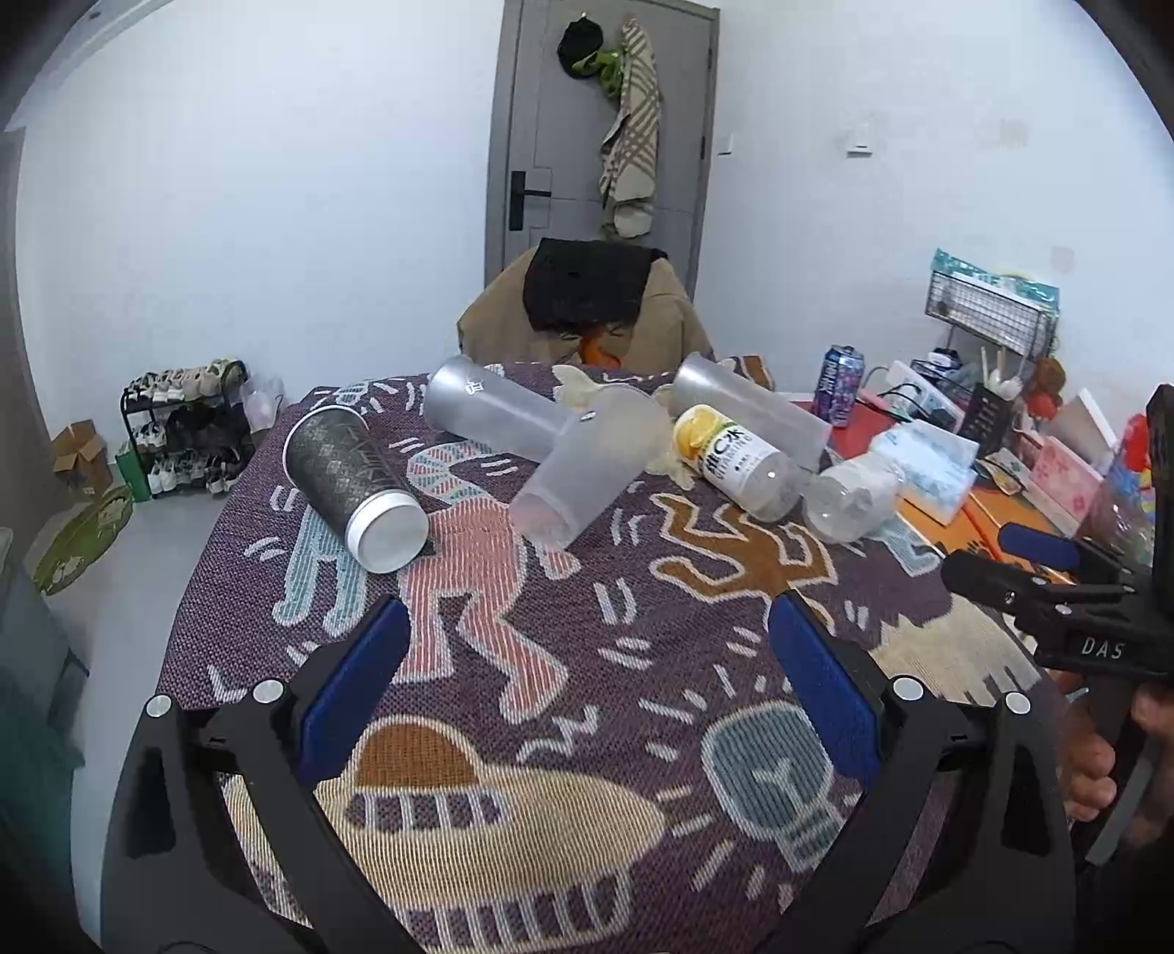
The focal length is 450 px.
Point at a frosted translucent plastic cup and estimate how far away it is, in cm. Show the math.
Position in the image: (470, 402)
Edges: (480, 442), (510, 380)
Size in the image = √((510 − 480)² + (442 − 380)²) = 69 px
Real size ≈ 6.9 cm
Depth = focal length × real size / size in the image = 450 × 6.9 / 69 = 45.0 cm
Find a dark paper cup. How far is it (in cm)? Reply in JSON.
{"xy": [332, 459], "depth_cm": 30.2}
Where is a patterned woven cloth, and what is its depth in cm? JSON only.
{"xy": [588, 759], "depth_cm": 20.2}
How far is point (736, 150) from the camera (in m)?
1.35
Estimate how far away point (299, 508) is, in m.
0.35
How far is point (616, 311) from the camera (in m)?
0.98
